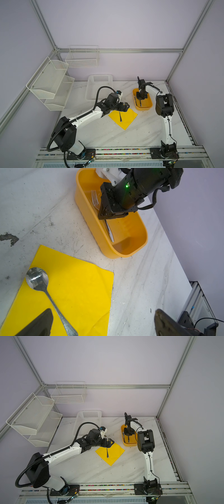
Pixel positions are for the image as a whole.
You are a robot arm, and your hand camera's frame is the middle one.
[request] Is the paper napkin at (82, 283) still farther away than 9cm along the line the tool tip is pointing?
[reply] Yes
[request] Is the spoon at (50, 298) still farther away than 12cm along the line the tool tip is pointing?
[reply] No
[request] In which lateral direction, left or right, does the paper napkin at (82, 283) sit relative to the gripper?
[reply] Left!
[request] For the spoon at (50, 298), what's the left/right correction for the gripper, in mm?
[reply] 109mm left, approximately.
